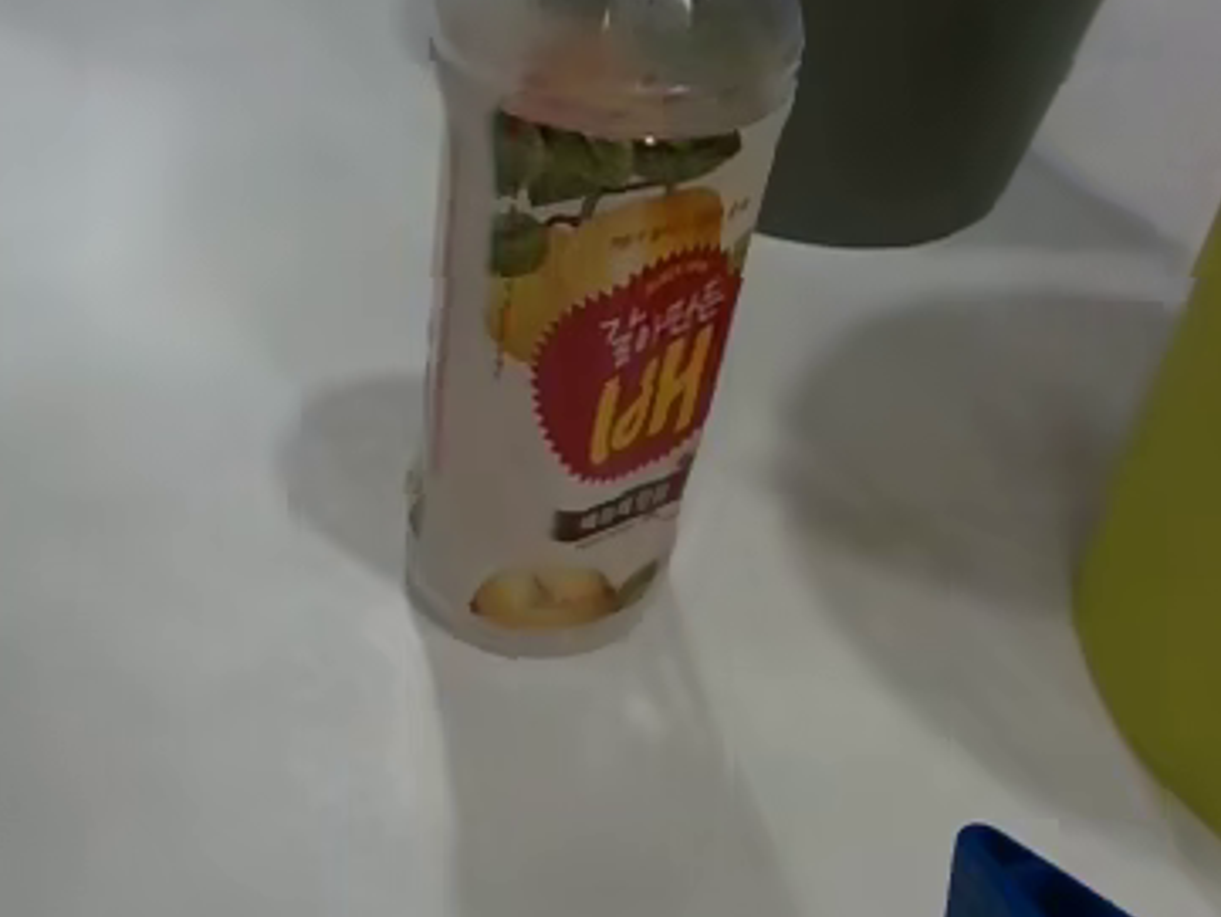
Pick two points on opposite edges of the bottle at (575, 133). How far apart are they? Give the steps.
Physical size: about 5.8 cm
Edge pixels: (449, 127), (773, 143)
Apparent size = sqrt((773 - 449)^2 + (143 - 127)^2) = 324 px
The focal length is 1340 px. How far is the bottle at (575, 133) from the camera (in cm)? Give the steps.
Depth = focal length * physical size / apparent size = 1340 * 5.8 / 324 = 24.0 cm
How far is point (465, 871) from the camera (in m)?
0.282
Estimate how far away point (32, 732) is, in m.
0.300
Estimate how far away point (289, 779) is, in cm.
29.5
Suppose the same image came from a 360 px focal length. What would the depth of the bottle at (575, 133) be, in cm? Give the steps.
Depth = focal length * physical size / apparent size = 360 * 5.8 / 324 = 6.4 cm
